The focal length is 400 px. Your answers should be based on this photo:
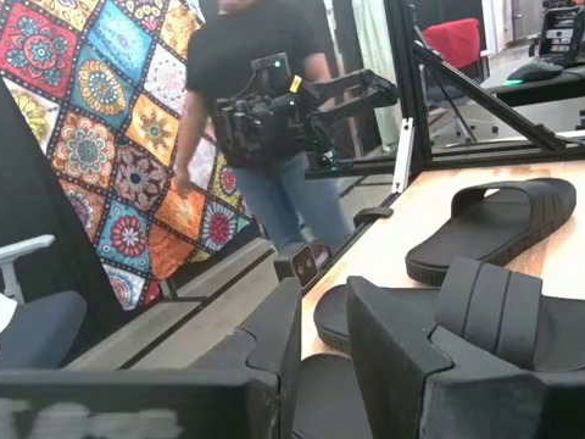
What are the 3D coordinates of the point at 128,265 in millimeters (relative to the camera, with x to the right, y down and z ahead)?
(-903, 252, 2157)

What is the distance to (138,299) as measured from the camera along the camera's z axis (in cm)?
222.2

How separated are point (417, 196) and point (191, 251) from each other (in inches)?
79.45

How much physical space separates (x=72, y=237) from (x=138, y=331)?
62.8 cm

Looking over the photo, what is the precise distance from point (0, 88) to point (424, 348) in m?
2.123

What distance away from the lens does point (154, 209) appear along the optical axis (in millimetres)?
2263

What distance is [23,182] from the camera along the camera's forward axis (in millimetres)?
1748

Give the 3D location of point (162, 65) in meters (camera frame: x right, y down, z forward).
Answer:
(-0.754, -0.893, 2.281)

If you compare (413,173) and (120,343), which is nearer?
(413,173)

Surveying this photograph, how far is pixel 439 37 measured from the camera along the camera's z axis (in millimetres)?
3608

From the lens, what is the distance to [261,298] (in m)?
2.232

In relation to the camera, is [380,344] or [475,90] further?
[475,90]

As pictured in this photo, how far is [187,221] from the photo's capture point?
8.046 feet

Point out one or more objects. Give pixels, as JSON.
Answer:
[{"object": "person", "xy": [215, 59]}]

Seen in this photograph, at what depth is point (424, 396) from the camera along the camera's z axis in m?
0.061

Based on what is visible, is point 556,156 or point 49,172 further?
point 49,172

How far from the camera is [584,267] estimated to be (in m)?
0.389

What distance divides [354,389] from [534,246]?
29.3cm
